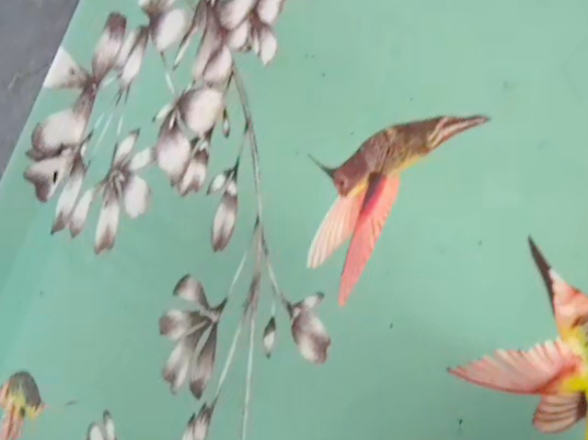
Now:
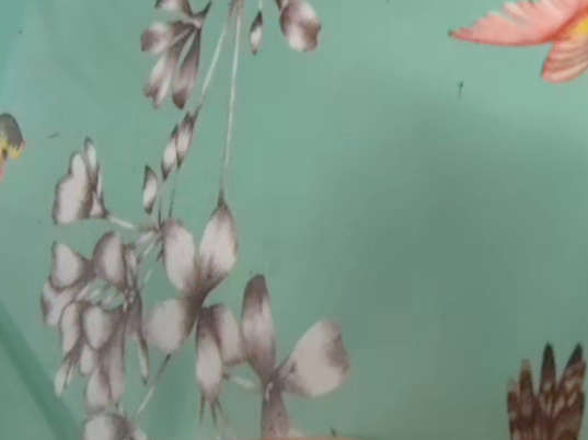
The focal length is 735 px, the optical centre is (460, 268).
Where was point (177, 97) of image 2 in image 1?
[195, 386]
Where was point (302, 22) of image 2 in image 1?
[313, 334]
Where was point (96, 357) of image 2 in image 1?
out of view
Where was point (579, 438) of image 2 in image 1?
out of view
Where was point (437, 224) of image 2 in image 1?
out of view
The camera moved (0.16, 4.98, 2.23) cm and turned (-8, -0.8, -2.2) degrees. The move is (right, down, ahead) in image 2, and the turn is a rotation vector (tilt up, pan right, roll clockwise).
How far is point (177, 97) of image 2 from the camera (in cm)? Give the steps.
Match in image 1: (195, 386)
Lens distortion: small, but non-square pixels can throw off triangulation
Estimated depth: about 23.5 cm
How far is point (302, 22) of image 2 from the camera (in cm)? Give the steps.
Match in image 1: (313, 334)
Lens distortion: small, but non-square pixels can throw off triangulation
Estimated depth: about 20.6 cm
